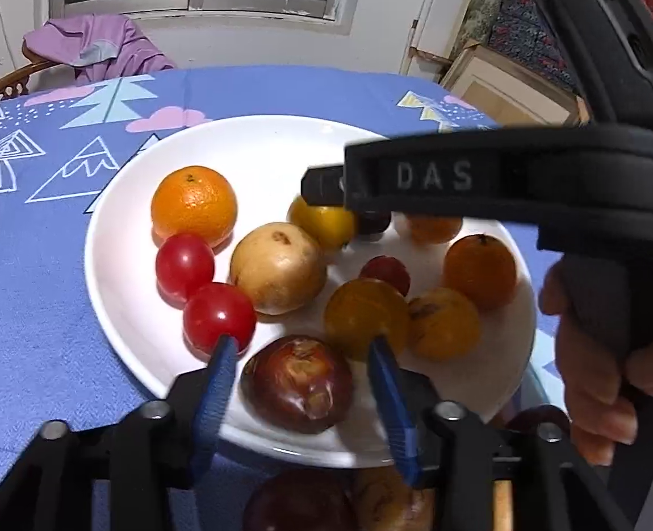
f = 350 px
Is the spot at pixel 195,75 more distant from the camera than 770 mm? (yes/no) no
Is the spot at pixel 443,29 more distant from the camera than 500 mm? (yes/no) yes
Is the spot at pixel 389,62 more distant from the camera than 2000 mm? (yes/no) no
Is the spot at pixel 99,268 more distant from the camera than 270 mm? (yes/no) no
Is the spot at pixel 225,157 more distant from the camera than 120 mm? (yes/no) yes
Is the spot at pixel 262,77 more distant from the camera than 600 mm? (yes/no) no
